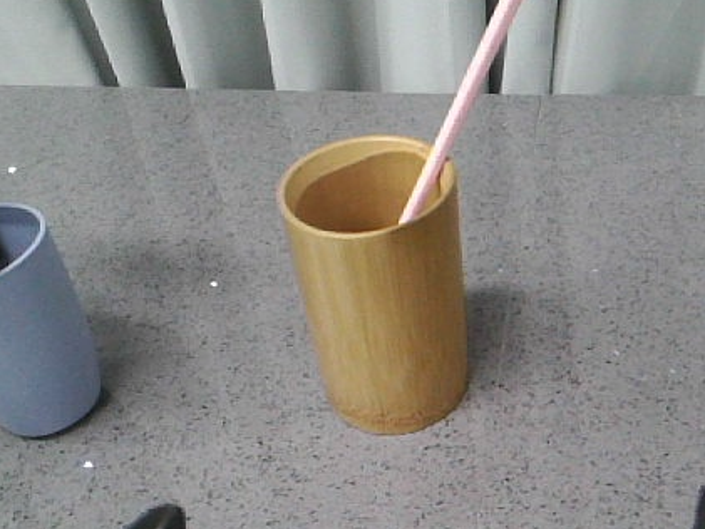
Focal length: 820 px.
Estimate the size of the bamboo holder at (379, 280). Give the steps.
Physical span: about 14.6 cm
Edge pixels: (355, 137), (423, 426)
Apparent span = sqrt((423 - 355)^2 + (426 - 137)^2) = 297 px
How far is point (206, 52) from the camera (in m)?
0.724
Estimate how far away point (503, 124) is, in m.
0.650
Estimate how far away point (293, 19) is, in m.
0.679
